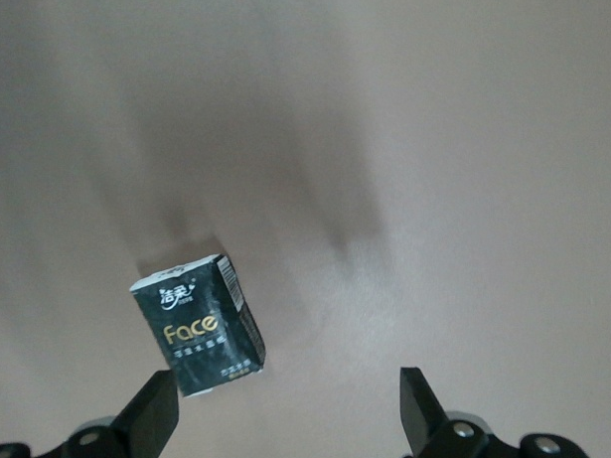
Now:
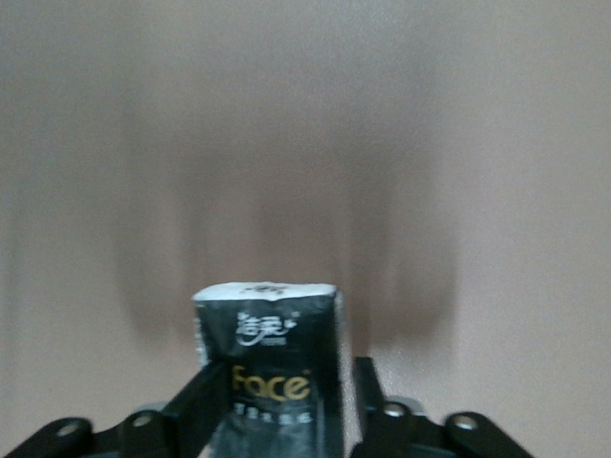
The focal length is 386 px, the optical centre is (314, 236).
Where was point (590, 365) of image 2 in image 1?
[408, 247]
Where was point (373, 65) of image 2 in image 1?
[203, 102]
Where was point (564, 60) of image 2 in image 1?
[324, 58]
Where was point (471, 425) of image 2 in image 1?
on the gripper
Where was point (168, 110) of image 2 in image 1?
[82, 176]
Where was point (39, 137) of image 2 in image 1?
[4, 222]
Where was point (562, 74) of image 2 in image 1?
[326, 68]
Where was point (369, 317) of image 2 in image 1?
[260, 264]
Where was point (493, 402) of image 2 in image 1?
[357, 291]
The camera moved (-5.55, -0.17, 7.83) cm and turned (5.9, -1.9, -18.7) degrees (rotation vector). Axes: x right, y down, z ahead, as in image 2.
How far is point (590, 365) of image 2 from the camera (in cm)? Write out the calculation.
Match in image 1: (408, 247)
Lens distortion: small
Without the rotation = (408, 247) rotated by (-5.9, 1.9, 18.7) degrees = (407, 319)
Parallax in x = 407 − 590 = -183 px
Pixels from centre = 407 − 314 = 93 px
Depth = (focal length × move right − pixels from centre × move ahead) / parallax = (386 × (-5.55) − 93 × 7.83) / (-183) = (-2142.3 − 728.19) / (-183) = -2870.49 / (-183) = 15.7 cm
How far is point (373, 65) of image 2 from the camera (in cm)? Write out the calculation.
Match in image 1: (203, 102)
Lens distortion: small
Without the rotation = (203, 102) rotated by (-5.9, 1.9, 18.7) degrees = (260, 120)
Parallax in x = 260 − 373 = -113 px
Pixels from centre = 260 − 314 = -54 px
Depth = (focal length × move right − pixels from centre × move ahead) / parallax = (386 × (-5.55) − (-54) × 7.83) / (-113) = (-2142.3 − (-422.82)) / (-113) = -1719.48 / (-113) = 15.2 cm
